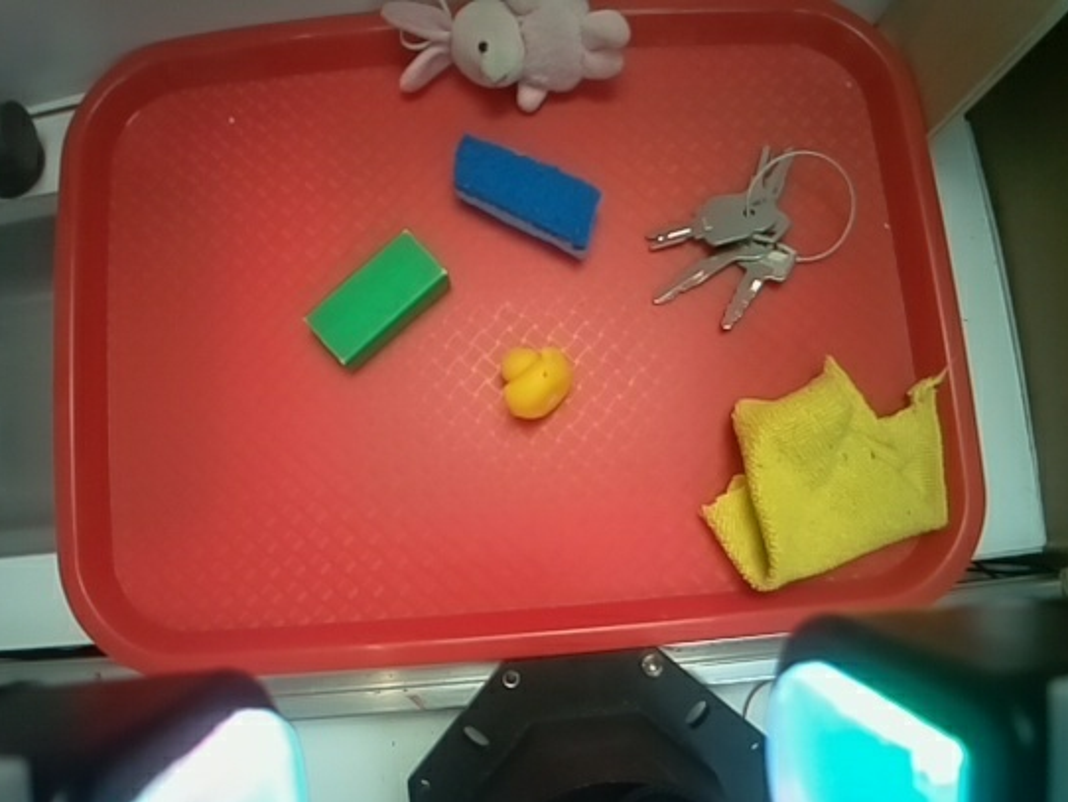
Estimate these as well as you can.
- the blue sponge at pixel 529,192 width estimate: 3.1 cm
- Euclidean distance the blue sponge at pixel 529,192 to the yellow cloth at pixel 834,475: 17.9 cm
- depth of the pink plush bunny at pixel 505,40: 27.7 cm
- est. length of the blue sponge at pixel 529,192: 7.0 cm
